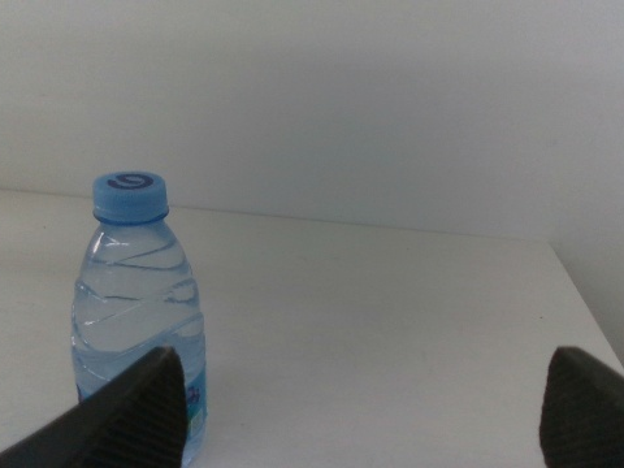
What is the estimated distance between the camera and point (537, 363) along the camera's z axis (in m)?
0.445

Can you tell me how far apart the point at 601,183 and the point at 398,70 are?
0.249 meters

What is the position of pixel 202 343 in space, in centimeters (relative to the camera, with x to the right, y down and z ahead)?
(-5.7, 5.7, 30.8)

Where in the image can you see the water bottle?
[133, 312]

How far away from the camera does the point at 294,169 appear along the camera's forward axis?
64.0cm

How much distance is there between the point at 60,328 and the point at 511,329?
13.95 inches

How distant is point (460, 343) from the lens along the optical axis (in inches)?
18.15

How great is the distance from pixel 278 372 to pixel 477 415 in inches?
5.40

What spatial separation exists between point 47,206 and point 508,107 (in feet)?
1.625

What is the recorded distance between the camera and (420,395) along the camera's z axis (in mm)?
401

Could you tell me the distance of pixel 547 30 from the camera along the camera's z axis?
0.559 metres

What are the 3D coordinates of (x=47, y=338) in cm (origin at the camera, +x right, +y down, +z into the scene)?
(-19.0, 7.5, 42.9)

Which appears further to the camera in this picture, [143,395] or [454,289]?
[454,289]

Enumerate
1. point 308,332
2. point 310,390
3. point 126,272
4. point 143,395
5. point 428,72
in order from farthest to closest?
point 428,72, point 308,332, point 310,390, point 126,272, point 143,395

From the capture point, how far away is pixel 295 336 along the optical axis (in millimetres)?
453

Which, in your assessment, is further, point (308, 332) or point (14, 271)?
point (14, 271)

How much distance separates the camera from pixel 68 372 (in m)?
0.395

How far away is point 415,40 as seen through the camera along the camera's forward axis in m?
0.572
